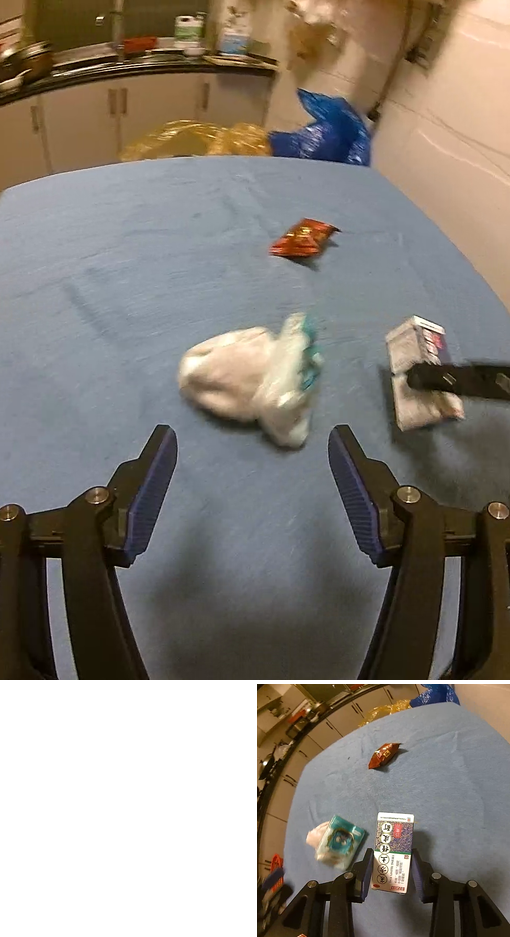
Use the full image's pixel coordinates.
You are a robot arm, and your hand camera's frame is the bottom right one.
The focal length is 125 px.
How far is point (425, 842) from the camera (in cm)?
16.4
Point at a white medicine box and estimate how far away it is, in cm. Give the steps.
Location: (393, 852)
Edge pixels: (374, 850), (411, 854)
Span in pixels = sqrt((411 - 374)^2 + (854 - 850)^2) = 37 px
Physical span ≈ 3.3 cm
Depth = focal length * physical span / span in pixels = 125 * 3.3 / 37 = 11.1 cm
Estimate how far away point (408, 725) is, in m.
0.27
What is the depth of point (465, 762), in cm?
17.8
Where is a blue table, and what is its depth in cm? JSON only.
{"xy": [463, 791], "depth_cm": 16.5}
